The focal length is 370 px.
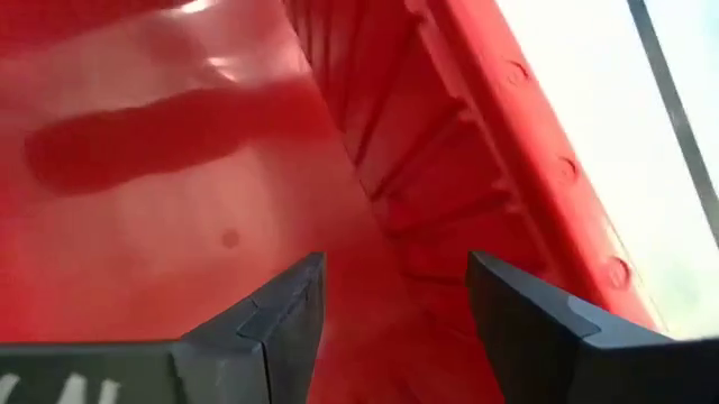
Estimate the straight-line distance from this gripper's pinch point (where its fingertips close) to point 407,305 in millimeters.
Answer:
185

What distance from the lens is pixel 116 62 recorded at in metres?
0.288

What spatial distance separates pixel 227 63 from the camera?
299 mm

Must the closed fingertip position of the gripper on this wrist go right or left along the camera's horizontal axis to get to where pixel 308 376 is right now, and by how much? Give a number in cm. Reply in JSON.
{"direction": "left", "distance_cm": 2.4}

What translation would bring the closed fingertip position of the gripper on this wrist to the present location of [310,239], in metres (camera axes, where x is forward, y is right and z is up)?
(0.177, -0.053, -0.010)

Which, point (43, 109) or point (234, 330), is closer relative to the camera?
point (234, 330)

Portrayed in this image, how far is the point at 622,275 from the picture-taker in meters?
0.085

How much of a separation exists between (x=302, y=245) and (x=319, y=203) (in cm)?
3.5

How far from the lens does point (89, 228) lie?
267 mm

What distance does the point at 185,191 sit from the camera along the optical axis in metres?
0.280

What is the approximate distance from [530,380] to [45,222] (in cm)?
33.0

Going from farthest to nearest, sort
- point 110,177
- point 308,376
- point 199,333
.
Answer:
point 110,177, point 308,376, point 199,333

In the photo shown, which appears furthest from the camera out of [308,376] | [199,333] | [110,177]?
[110,177]

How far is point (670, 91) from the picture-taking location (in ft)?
1.180

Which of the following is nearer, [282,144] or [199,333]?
[199,333]

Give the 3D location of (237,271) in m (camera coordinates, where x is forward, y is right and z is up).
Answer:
(0.275, -0.096, -0.051)

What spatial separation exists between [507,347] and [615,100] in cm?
36.3

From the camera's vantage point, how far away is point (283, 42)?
12.12 inches

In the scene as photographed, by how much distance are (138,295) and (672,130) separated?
492 mm

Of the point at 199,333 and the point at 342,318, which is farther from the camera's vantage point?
the point at 342,318

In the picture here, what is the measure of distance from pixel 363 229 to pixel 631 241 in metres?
0.246

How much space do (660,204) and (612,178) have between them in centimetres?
5.2

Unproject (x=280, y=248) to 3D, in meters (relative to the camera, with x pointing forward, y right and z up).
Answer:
(0.282, -0.065, -0.035)

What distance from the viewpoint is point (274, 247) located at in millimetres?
282

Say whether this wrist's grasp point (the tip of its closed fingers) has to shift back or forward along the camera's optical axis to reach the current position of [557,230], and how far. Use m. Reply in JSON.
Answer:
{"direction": "back", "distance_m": 0.022}

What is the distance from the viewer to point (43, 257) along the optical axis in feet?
0.855

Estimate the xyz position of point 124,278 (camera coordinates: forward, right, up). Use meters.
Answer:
(0.264, -0.175, -0.055)
